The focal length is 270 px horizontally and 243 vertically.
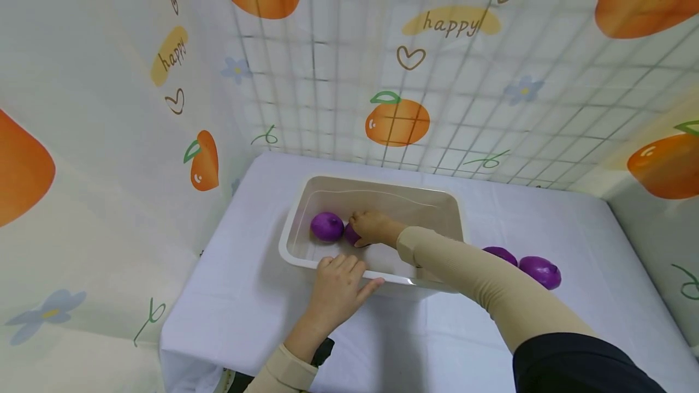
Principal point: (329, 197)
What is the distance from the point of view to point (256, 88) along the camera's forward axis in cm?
68.1

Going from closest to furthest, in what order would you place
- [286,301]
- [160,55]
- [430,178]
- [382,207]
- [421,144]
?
[160,55] → [286,301] → [382,207] → [421,144] → [430,178]

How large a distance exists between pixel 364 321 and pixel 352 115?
20.67 inches

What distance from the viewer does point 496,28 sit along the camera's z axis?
463mm

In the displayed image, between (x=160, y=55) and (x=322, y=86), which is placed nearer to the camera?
(x=160, y=55)

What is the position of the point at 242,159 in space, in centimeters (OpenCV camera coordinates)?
(-27.9, -13.5, 86.9)

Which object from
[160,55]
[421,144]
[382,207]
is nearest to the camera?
[160,55]

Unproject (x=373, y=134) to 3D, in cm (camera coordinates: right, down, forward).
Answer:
(11.9, -18.5, 72.3)

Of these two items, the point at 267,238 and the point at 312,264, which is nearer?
the point at 312,264

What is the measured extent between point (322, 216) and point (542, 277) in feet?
1.547

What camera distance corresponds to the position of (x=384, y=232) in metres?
0.462

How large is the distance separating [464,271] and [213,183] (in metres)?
0.593

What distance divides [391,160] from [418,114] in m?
0.183

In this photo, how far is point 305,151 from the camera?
0.852m

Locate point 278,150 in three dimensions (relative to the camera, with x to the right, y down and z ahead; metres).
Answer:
(-0.162, -0.168, 0.868)

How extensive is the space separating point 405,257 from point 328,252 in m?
0.260

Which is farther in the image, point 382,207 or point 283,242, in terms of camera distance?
point 382,207

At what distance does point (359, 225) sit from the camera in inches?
21.57

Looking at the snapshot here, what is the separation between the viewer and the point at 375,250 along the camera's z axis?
62.2 cm

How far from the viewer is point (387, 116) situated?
661mm

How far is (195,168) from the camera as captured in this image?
22.86 inches

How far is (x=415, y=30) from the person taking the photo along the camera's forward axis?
49.0 centimetres

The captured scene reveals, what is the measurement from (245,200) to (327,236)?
0.275 m
